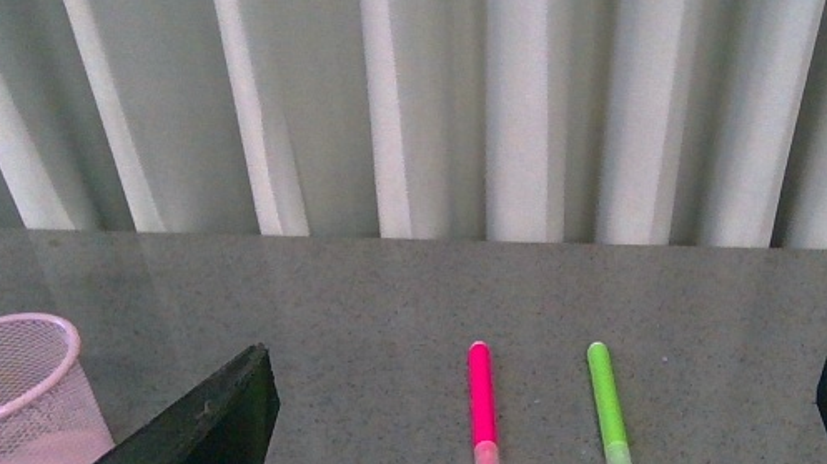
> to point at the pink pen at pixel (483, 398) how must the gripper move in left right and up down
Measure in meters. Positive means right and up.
(-0.008, -0.261)
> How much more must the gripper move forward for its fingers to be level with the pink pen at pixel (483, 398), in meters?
0.253
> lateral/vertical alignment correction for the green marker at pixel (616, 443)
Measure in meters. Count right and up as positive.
(0.076, -0.261)
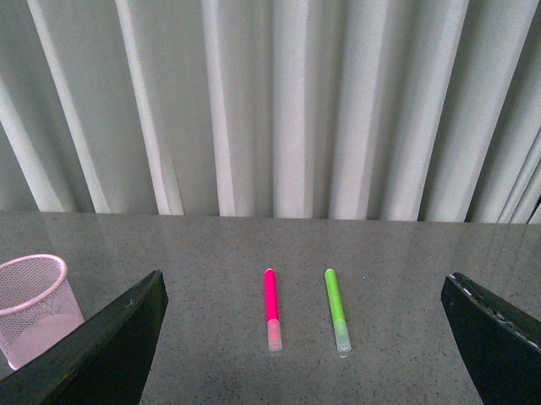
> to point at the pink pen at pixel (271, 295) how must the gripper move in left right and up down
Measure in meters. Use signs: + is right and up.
(-0.008, -0.262)
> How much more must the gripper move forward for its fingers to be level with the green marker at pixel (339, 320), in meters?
0.214
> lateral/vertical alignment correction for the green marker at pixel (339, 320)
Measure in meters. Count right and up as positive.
(0.076, -0.261)
